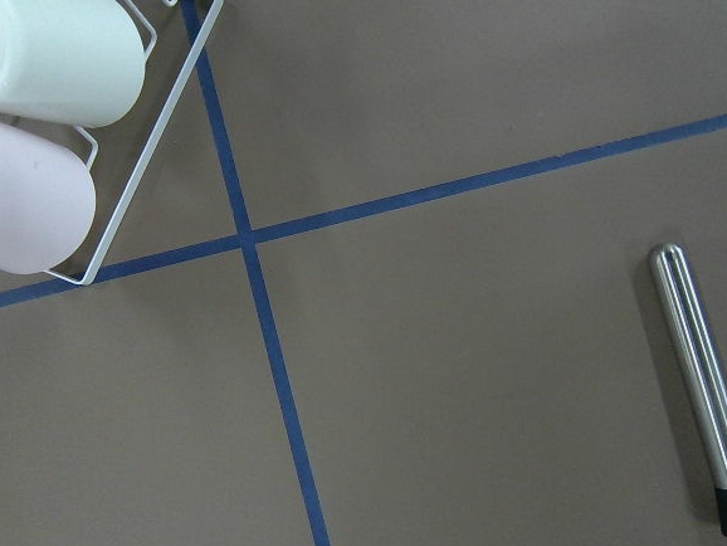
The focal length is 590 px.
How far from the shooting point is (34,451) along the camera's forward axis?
1.285 ft

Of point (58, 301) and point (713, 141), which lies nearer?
point (58, 301)

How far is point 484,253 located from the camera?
41.8cm

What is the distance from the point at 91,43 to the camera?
28.4 cm

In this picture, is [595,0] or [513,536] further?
[595,0]

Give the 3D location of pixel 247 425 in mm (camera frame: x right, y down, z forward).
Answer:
(-80, 105, 401)

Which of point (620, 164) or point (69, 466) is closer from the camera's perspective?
point (69, 466)

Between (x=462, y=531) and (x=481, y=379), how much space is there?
105 millimetres

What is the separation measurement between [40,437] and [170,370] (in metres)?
0.095

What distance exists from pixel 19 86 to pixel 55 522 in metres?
0.286

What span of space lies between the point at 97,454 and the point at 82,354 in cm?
6.8

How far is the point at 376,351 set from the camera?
409 millimetres

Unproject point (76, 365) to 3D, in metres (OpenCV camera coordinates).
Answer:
(-0.195, 0.063, 0.397)

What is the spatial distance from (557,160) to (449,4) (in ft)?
0.456

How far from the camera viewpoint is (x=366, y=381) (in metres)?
0.407

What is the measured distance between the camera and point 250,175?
413 mm

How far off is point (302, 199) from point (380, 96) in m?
0.094

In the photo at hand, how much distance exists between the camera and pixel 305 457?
1.317ft

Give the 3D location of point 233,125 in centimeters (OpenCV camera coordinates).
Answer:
(-9.2, -10.4, 41.4)

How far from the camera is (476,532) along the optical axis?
1.325 feet

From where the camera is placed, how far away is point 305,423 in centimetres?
40.3
